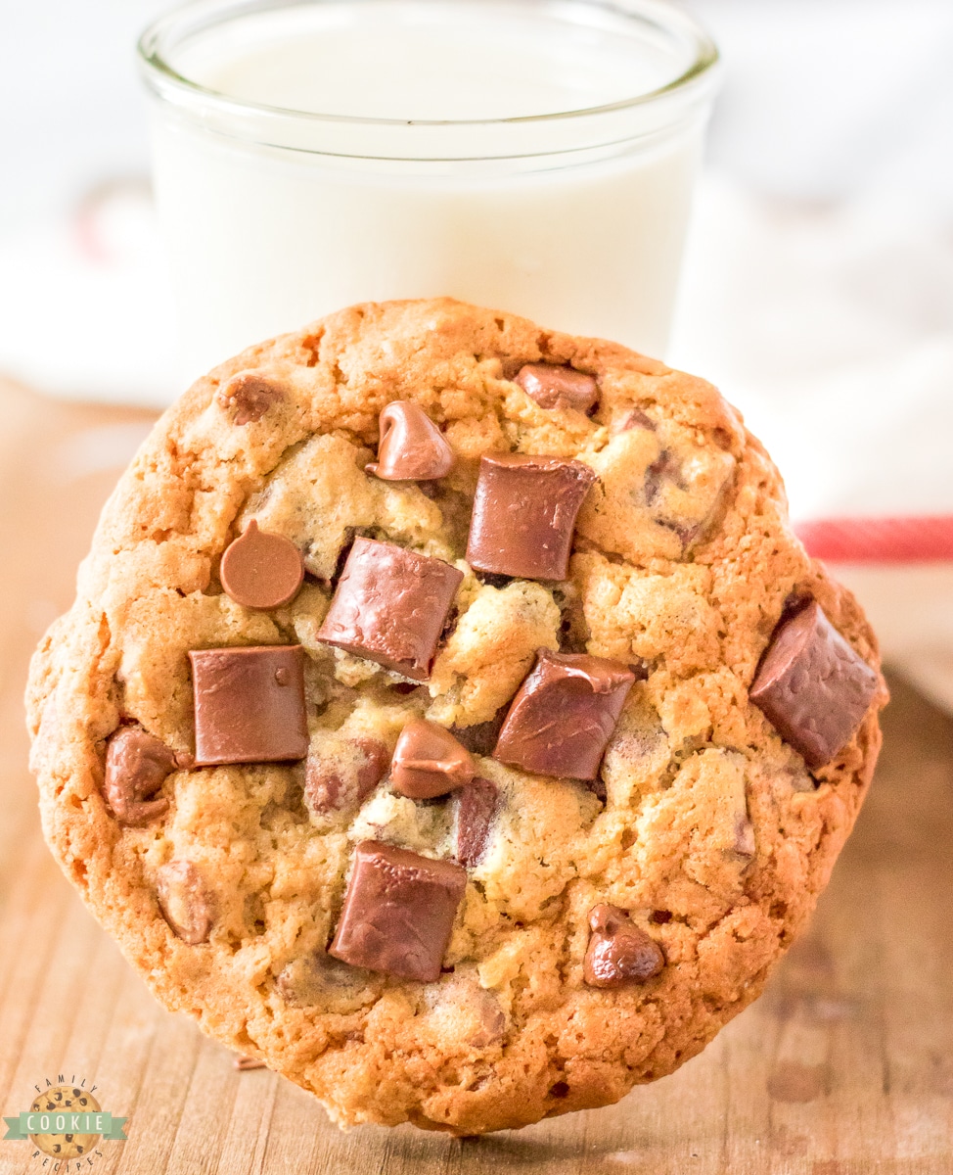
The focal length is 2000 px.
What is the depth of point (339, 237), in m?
0.254
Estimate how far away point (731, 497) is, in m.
0.234
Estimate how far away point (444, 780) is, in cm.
22.2
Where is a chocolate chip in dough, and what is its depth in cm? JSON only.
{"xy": [813, 685], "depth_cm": 22.9}
